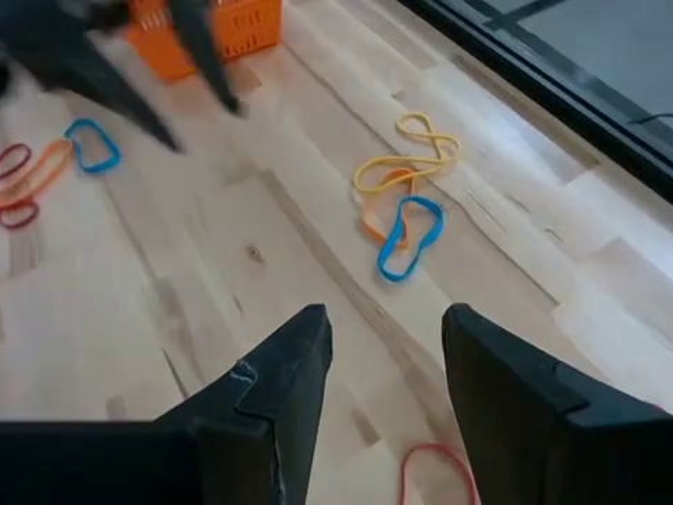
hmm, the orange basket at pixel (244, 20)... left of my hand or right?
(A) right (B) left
(B) left
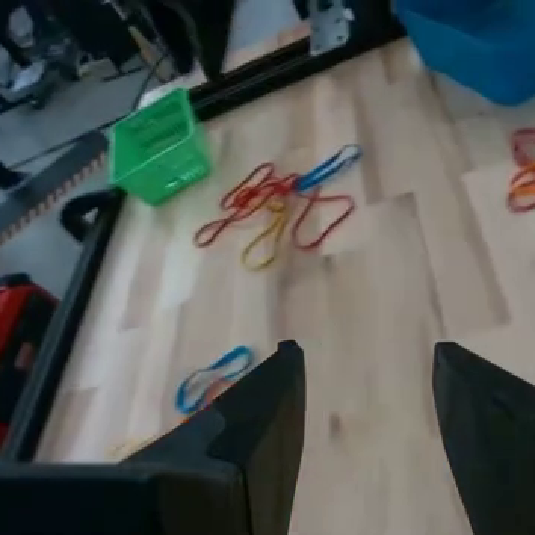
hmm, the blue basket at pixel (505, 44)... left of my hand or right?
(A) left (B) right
(B) right
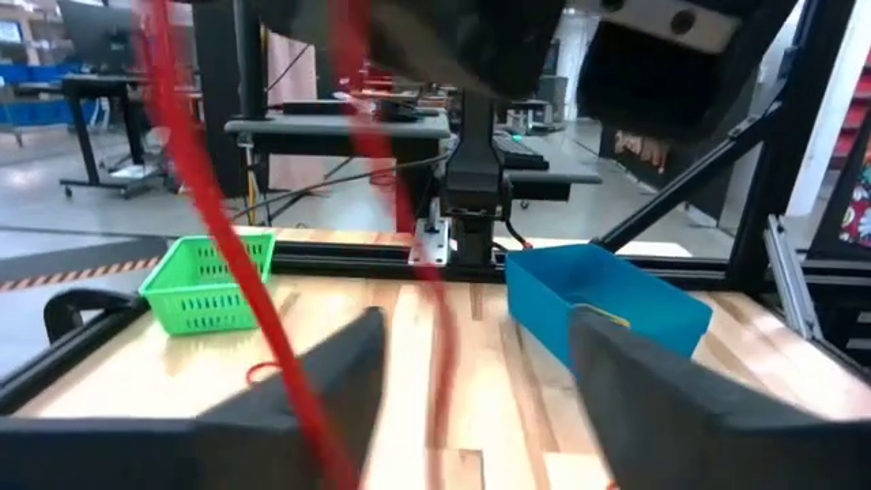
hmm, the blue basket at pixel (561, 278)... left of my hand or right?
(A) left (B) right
(B) right
